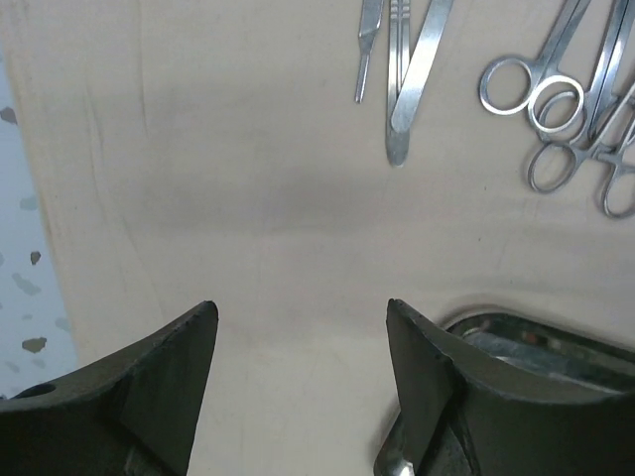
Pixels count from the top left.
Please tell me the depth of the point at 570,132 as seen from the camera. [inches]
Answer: 8 in.
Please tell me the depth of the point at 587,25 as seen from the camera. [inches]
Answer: 7 in.
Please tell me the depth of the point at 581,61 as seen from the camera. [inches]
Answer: 7 in.
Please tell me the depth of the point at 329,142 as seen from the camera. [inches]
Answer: 8 in.
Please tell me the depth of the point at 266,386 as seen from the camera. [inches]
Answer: 10 in.
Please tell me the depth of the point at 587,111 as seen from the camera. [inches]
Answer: 8 in.
